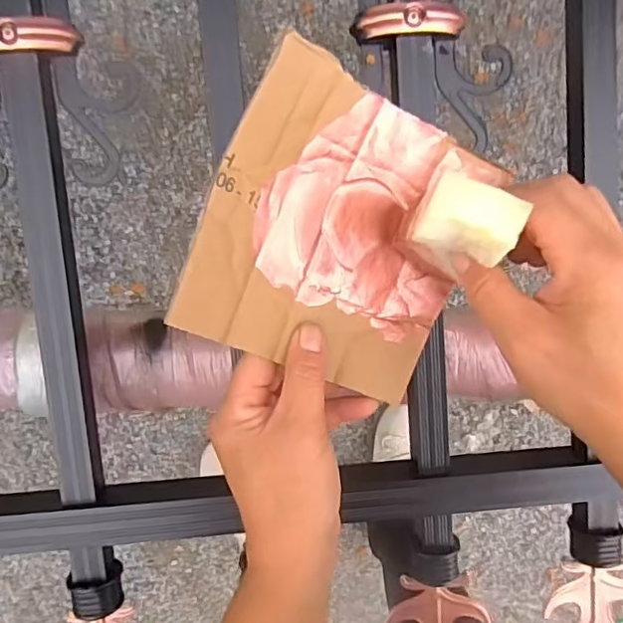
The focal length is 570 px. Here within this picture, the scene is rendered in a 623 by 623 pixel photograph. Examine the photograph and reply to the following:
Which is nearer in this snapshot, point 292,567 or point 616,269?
point 616,269

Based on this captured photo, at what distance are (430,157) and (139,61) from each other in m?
0.86

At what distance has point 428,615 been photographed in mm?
465

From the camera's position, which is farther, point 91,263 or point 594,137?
point 91,263

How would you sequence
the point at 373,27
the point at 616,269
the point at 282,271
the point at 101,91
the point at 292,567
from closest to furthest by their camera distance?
the point at 616,269, the point at 292,567, the point at 282,271, the point at 373,27, the point at 101,91

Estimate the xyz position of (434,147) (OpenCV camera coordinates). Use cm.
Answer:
(6.9, -9.2, 32.0)

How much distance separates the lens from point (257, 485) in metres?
0.28

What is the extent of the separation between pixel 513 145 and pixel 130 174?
0.70 m

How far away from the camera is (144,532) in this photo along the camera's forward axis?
459mm

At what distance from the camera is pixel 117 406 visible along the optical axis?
0.46 metres

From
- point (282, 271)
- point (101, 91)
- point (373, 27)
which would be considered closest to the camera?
point (282, 271)

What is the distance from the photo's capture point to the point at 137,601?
1036 mm

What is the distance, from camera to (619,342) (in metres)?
0.25

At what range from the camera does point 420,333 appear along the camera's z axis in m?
0.34

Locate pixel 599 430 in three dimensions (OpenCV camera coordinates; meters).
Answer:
(0.129, 0.053, 0.255)

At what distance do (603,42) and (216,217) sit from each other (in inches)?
12.74

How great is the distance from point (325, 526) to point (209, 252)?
149 millimetres

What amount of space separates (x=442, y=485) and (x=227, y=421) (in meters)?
0.38

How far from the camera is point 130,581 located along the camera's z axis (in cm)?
103.4

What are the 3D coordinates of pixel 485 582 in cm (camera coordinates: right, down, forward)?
(33.4, 52.1, 109.5)

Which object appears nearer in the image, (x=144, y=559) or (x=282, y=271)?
(x=282, y=271)

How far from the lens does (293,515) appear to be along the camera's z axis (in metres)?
0.28

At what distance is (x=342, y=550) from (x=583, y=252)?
0.95 m
